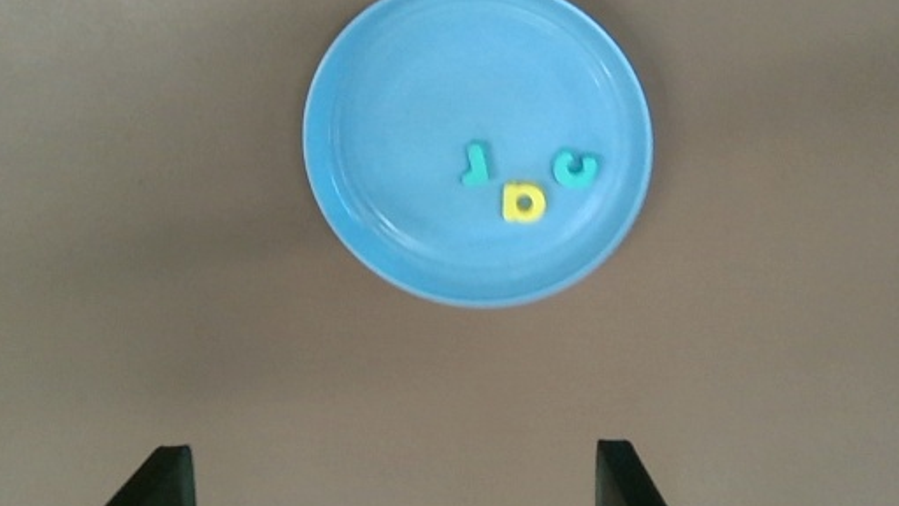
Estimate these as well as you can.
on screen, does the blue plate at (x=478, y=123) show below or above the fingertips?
Above.
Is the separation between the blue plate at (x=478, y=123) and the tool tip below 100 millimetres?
No.
